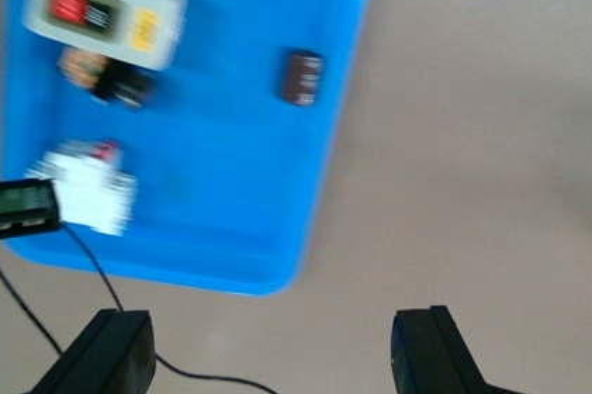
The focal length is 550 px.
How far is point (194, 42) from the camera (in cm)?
45.3
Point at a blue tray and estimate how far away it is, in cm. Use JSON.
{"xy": [227, 159], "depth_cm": 49.2}
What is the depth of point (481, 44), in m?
0.469
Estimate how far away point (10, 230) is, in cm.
34.4
